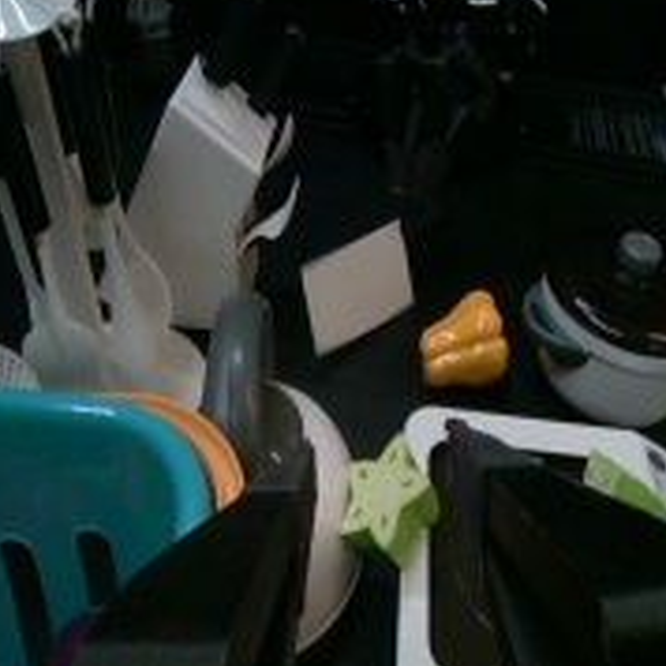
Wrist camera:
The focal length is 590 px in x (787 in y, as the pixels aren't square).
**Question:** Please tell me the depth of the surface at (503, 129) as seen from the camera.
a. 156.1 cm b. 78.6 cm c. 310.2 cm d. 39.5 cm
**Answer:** b

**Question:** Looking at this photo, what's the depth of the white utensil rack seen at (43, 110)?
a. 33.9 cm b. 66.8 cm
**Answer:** a

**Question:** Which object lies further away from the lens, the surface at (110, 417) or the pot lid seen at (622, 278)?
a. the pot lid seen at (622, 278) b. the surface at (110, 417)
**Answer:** a

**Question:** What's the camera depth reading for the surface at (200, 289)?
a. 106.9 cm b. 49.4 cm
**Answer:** b

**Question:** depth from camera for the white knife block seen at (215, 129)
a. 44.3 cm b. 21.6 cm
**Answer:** a

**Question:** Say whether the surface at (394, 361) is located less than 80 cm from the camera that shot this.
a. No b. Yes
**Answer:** b

